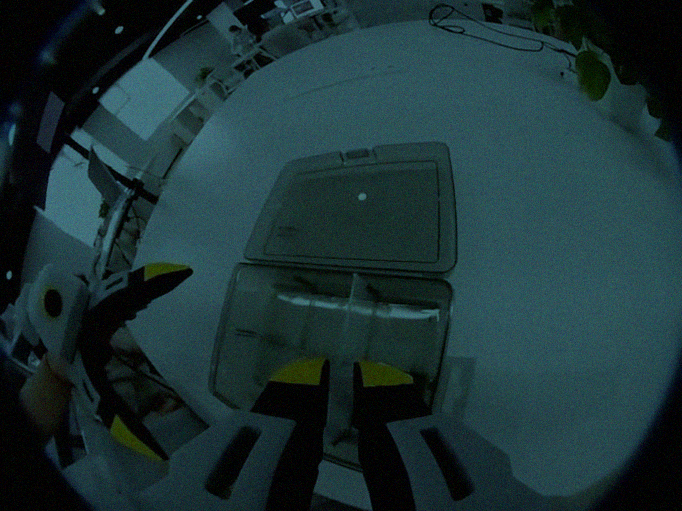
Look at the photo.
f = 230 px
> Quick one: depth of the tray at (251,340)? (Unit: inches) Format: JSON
{"result_in": 7.1}
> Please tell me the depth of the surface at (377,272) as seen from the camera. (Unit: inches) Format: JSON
{"result_in": 5.1}
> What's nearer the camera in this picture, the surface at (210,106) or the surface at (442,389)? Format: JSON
{"result": "surface at (442,389)"}
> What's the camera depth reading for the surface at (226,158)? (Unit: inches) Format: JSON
{"result_in": 14.7}
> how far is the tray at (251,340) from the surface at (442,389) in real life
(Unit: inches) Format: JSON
{"result_in": 6.3}
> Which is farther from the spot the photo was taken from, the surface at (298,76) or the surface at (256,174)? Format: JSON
{"result": "surface at (298,76)"}
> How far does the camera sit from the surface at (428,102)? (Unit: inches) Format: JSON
{"result_in": 8.7}
